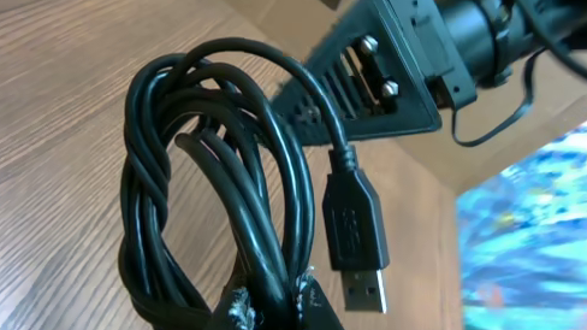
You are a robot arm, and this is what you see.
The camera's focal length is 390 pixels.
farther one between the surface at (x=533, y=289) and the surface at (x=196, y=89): The surface at (x=533, y=289).
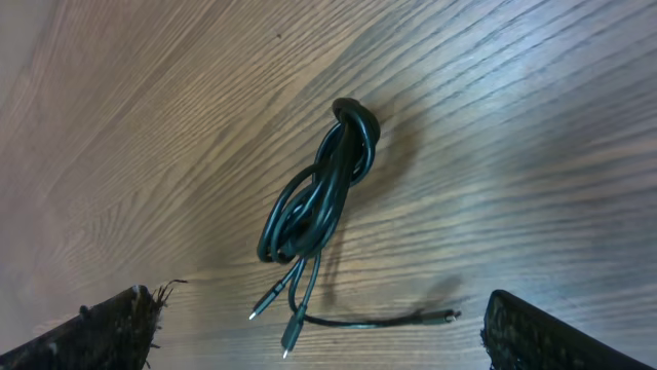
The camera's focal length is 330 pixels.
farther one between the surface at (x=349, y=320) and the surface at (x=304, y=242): The surface at (x=349, y=320).
